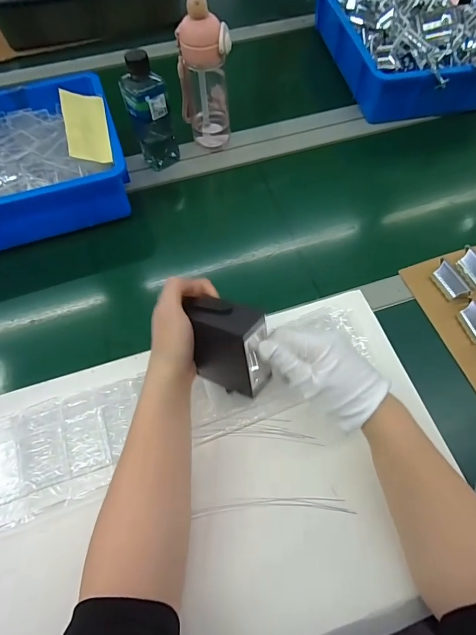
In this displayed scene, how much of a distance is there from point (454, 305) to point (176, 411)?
0.397 meters

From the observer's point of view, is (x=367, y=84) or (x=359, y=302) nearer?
(x=359, y=302)

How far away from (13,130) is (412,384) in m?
0.731

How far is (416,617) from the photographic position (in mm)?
350

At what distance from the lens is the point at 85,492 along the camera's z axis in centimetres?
39.5

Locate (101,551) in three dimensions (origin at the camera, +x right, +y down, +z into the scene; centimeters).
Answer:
(-12.0, 20.6, 32.0)

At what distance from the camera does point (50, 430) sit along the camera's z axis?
42.0cm

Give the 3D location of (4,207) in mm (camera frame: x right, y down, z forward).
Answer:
(-305, -143, 489)

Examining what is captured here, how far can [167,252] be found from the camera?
80.1cm

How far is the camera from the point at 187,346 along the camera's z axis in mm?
353

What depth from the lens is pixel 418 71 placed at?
0.629 meters

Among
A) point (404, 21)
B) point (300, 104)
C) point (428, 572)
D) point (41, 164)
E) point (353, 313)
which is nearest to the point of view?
point (428, 572)

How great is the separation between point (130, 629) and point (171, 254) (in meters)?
0.650

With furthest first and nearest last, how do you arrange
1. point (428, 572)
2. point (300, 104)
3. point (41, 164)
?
point (300, 104)
point (41, 164)
point (428, 572)

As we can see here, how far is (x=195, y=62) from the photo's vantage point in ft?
1.888

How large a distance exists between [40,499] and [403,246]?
1150 mm

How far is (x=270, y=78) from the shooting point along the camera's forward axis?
912 millimetres

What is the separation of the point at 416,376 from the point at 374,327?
8.1 cm

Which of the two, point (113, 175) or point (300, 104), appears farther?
point (300, 104)

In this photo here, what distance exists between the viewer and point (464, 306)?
482 mm

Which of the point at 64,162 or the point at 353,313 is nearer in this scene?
the point at 353,313

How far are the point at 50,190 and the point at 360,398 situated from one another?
47.2cm

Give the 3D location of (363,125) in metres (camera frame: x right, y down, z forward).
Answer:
(0.248, -0.378, 0.720)
